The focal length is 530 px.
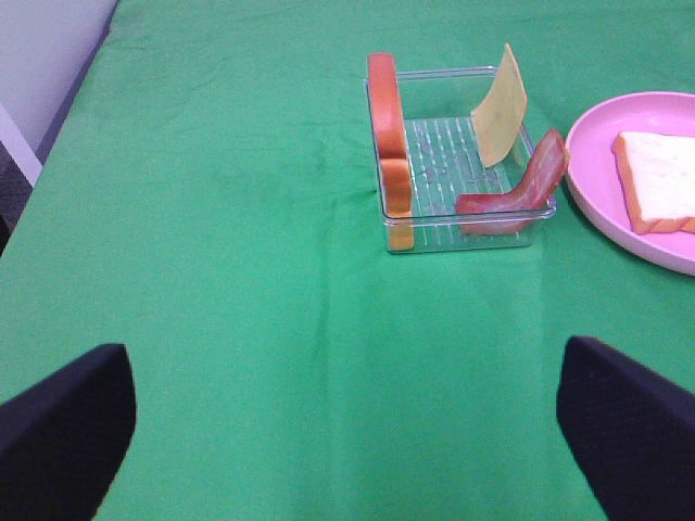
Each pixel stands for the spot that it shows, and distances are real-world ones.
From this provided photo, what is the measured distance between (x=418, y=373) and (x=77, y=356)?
0.813 ft

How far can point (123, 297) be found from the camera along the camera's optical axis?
42.6cm

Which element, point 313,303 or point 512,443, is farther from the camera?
point 313,303

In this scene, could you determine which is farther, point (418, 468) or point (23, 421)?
point (418, 468)

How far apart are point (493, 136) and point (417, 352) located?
22.7cm

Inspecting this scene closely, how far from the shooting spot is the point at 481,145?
0.52 m

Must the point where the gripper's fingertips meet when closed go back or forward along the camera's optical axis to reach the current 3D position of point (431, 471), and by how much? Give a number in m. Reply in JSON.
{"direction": "forward", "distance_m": 0.215}

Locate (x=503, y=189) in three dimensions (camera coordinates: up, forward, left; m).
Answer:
(0.043, 0.486, -0.143)

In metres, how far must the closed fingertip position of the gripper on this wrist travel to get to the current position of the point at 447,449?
0.26

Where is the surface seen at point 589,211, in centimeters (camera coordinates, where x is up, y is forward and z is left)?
(2.1, 44.1, -19.9)

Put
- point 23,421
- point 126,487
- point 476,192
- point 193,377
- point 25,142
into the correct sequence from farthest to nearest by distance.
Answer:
1. point 25,142
2. point 476,192
3. point 193,377
4. point 126,487
5. point 23,421

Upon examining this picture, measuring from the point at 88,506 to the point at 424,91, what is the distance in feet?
1.64

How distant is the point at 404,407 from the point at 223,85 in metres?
0.41

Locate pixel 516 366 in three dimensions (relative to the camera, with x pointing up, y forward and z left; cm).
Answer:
(-9.1, 37.9, -12.0)

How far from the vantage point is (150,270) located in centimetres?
44.2

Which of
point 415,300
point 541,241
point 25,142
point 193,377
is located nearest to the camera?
point 193,377

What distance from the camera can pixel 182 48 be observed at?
2.142 ft

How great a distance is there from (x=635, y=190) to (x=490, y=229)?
129mm

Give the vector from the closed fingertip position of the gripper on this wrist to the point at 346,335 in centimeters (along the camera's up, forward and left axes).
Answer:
(-4.2, 27.7, -0.1)

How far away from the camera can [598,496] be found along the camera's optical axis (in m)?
0.11

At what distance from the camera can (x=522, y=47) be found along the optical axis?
24.77 inches

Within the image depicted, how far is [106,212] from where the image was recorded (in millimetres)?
485

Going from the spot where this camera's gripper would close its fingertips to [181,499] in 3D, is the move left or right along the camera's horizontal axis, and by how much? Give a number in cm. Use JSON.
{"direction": "left", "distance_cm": 10.0}

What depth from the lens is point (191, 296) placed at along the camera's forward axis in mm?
425

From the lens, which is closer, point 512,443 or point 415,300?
point 512,443

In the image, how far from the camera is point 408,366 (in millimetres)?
381

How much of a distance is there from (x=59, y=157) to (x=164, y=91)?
133mm
